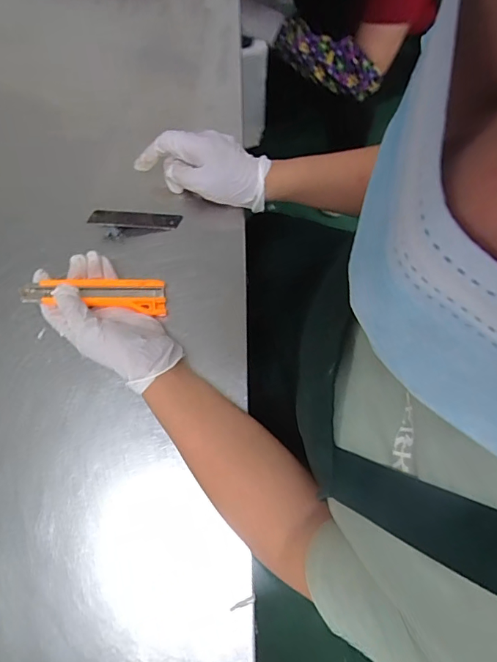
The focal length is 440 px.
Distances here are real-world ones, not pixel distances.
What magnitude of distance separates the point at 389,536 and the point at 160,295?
0.337 m

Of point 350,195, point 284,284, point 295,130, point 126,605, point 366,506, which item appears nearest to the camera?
point 366,506

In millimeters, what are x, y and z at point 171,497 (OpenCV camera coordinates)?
(-77, 167, 444)

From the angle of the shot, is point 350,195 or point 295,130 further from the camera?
point 295,130

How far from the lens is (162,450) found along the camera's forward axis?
0.453m

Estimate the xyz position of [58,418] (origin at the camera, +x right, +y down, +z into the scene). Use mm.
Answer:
(-196, 90, 457)

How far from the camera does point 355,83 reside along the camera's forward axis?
95.2 cm

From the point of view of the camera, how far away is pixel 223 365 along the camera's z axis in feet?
1.565

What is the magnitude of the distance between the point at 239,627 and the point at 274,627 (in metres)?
0.873

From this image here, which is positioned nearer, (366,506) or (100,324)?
(366,506)

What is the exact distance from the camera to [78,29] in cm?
60.8

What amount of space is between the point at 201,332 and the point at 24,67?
18.06 inches

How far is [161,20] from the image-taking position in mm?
619

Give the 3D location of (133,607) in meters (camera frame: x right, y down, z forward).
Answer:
(-0.106, 0.255, 0.410)

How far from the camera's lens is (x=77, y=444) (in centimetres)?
44.8

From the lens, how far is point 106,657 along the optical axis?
1.297ft

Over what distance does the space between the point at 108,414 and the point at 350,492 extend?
0.276m

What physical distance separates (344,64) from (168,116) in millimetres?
546

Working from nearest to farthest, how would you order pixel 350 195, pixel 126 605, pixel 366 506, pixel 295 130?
1. pixel 366 506
2. pixel 126 605
3. pixel 350 195
4. pixel 295 130

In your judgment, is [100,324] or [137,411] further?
[137,411]

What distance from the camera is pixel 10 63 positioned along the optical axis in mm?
602

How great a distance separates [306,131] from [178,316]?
0.969m

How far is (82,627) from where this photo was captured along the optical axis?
405 mm
